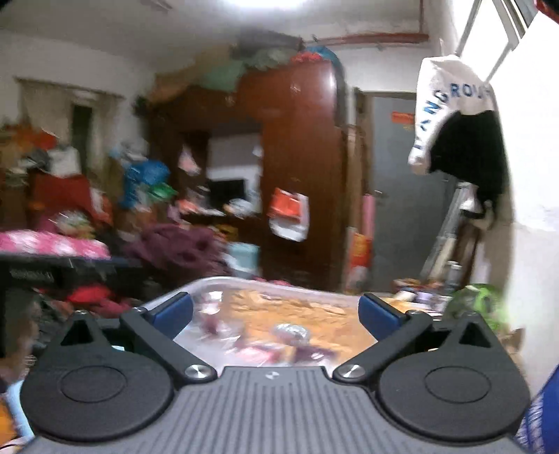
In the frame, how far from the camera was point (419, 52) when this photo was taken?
2.103 meters

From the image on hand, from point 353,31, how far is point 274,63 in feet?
3.499

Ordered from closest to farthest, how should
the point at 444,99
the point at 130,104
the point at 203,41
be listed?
the point at 444,99 → the point at 203,41 → the point at 130,104

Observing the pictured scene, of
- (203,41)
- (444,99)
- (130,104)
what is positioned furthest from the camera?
(130,104)

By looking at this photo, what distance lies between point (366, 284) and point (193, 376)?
2.626 m

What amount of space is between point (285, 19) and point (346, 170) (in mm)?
1987

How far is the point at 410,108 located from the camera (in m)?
2.137

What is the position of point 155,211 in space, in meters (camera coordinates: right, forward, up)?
(-1.444, 2.859, 0.259)

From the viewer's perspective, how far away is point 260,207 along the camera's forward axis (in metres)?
2.653

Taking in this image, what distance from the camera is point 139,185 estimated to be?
2906 millimetres

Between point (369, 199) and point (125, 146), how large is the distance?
3.269 meters

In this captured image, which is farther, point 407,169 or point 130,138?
point 130,138

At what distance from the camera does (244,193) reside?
9.743 feet

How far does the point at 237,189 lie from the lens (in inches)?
117.78

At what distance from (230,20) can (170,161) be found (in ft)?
6.482

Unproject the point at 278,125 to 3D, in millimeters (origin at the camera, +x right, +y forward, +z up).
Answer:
(6, 2425, 1059)

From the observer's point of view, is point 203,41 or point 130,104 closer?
point 203,41

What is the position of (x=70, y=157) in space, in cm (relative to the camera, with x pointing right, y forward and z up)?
(-242.1, 223.7, 88.4)

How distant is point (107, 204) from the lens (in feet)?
9.990

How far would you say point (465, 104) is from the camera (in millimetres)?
865

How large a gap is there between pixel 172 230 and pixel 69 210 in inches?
87.69

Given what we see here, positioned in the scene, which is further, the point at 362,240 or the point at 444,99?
the point at 362,240

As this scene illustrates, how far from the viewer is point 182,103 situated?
2898 mm
